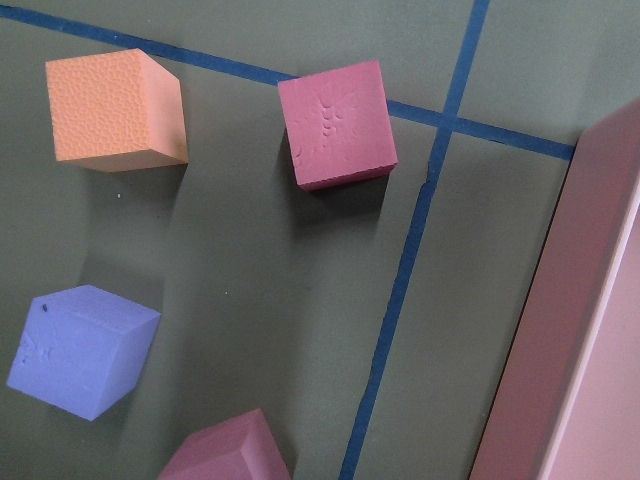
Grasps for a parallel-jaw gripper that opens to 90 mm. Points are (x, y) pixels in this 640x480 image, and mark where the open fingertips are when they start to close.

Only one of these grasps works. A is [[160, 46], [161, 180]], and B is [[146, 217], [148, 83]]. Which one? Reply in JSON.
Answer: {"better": "A", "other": "finger_hits_object"}

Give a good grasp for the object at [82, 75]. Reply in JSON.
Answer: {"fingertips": [[159, 45], [160, 180]]}

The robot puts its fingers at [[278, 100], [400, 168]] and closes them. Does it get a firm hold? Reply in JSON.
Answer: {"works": true}

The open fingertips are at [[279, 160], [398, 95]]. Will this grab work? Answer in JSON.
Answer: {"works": true}

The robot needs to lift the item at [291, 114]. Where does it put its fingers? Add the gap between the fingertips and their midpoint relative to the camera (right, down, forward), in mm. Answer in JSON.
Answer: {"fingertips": [[277, 146], [402, 119]], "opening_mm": 82, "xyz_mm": [12, -68, 297]}

